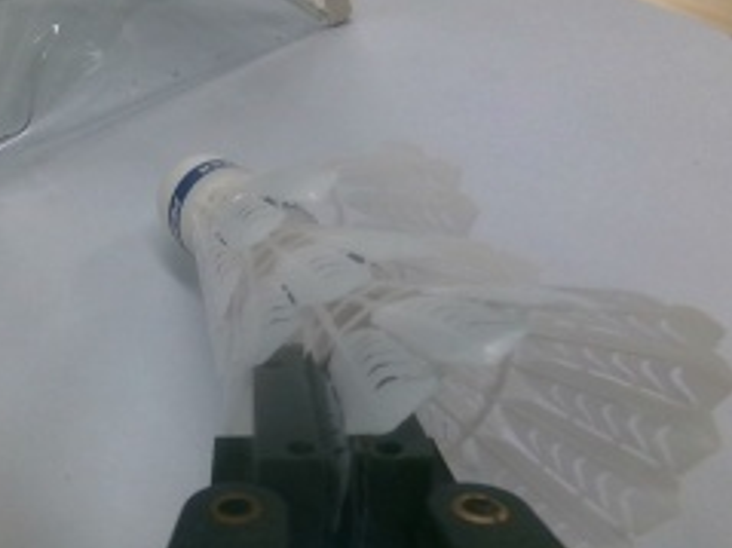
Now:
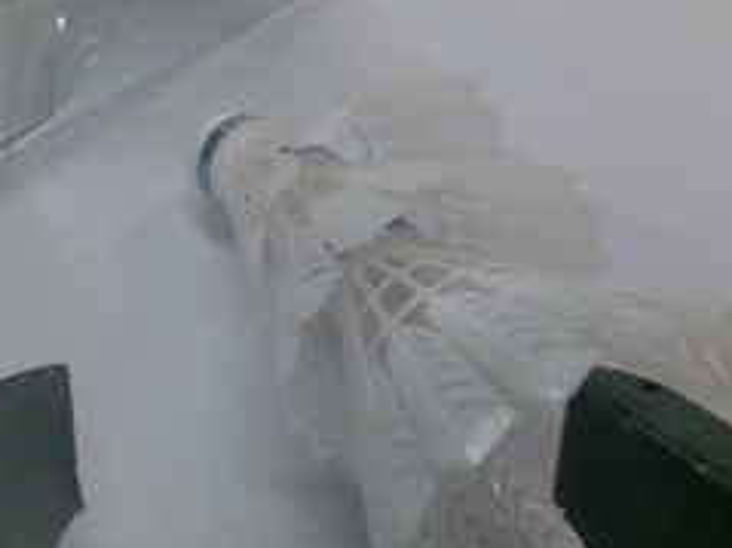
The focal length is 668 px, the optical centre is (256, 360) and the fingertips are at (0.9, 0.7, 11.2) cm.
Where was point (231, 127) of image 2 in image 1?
[210, 170]
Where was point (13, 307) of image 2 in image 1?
out of view
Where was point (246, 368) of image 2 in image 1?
[187, 416]
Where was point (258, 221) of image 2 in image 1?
[231, 265]
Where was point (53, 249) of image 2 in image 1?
[9, 264]
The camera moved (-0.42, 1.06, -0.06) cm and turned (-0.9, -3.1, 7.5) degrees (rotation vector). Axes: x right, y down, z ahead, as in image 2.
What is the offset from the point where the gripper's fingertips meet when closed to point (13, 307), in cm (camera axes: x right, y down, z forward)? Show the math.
In image 1: out of view, so can't triangulate
Depth ≈ 17.9 cm
Right of the camera = (x − centre x) × depth / focal length = (13 − 256) × 17.9 / 668 = -6.5 cm
Down from the camera = (y − centre y) × depth / focal length = (307 − 360) × 17.9 / 668 = -1.4 cm
From the fingertips = (right, down, depth) − fingertips = (-6.5, -1.4, 17.9) − (0.9, 0.7, 11.2) = (-7.4, -2.1, 6.7) cm
Would the fingertips close on that exact spot? no
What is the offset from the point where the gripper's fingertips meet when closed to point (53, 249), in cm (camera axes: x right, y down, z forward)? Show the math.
In image 1: (9, 264)
Lens distortion: small
With the camera's turn undone = (9, 264) rotated by (0.9, 3.1, -7.5) degrees = (38, 285)
Disparity in y = 285 − 249 = 36 px
Pixels from centre = 285 − 360 = -75 px
Depth = (focal length × move down − pixels from centre × move ahead) / disparity = (668 × 1.06 − (-75) × (-0.06)) / 36 = (708.08 − 4.5) / 36 = 703.58 / 36 = 19.5 cm
Right of the camera = (x − centre x) × depth / focal length = (53 − 256) × 19.5 / 668 = -5.9 cm
Down from the camera = (y − centre y) × depth / focal length = (249 − 360) × 19.5 / 668 = -3.2 cm
From the fingertips = (right, down, depth) − fingertips = (-5.9, -3.2, 19.5) − (0.9, 0.7, 11.2) = (-6.8, -3.9, 8.3) cm
Would the fingertips close on that exact spot? no
